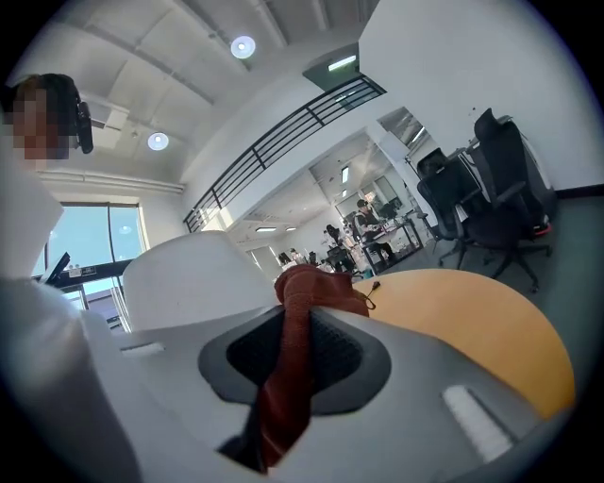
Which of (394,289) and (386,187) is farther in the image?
(386,187)

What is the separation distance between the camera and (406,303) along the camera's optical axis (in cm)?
34.7

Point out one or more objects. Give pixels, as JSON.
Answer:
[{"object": "cloth", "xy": [293, 368]}, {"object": "shade", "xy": [184, 273]}]

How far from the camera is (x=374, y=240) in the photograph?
2.27 meters

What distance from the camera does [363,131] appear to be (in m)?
2.06

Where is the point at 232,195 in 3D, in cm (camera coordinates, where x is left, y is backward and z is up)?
(155.1, -302.7, 98.3)

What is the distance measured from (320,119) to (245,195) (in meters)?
2.10

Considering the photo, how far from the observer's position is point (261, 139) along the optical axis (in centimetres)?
265.5

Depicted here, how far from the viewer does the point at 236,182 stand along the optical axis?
2968 mm

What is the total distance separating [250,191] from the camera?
2681 mm

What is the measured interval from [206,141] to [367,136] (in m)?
3.89

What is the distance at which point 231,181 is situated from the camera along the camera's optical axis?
9.874 ft

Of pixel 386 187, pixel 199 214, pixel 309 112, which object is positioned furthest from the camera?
pixel 386 187

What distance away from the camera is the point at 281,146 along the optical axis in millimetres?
2564

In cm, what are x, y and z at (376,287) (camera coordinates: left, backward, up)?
(-31.9, -53.7, -20.5)

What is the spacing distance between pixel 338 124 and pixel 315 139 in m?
0.48

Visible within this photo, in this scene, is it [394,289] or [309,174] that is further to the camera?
[309,174]

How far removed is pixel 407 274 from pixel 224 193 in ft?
11.98
